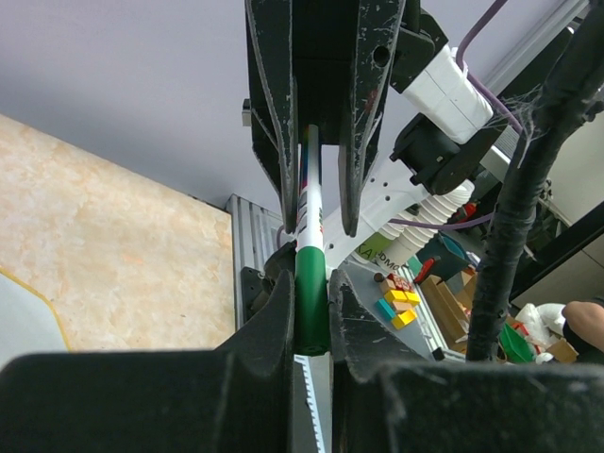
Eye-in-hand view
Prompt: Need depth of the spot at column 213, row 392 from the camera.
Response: Close to 3.4 cm.

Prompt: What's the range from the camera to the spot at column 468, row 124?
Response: 45.2 cm.

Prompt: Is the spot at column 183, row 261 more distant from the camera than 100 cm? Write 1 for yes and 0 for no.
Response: 0

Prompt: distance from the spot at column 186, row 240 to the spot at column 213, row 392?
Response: Around 69.5 cm.

